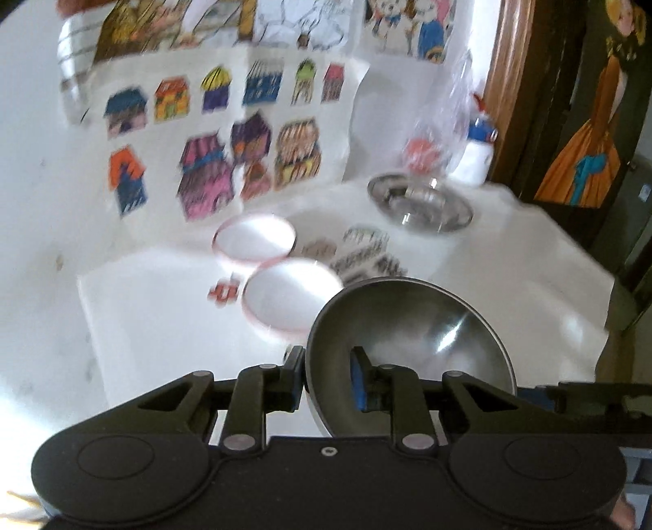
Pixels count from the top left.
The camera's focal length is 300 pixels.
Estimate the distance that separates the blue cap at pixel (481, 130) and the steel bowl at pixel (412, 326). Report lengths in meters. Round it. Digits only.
0.51
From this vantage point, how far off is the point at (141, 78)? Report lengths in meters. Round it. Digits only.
0.22
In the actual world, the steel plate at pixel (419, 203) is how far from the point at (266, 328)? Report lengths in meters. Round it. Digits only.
0.34
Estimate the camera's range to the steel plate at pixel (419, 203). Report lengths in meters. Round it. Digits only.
0.46
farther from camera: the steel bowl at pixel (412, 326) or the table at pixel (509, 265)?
table
